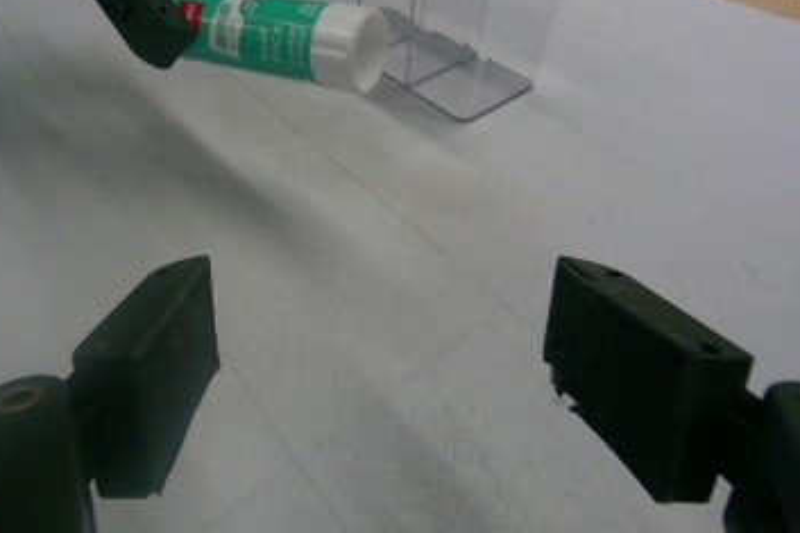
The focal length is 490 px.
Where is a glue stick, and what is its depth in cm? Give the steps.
Location: (307, 39)
Edges: (187, 19), (384, 54)
Size in the image = sqrt((384 - 187)**2 + (54 - 19)**2) = 200 px
Physical size ~ 6.7 cm
Depth = focal length * physical size / size in the image = 490 * 6.7 / 200 = 16.4 cm
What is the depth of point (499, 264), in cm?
19.4
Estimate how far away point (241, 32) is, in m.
0.160
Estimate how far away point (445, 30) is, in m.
0.227
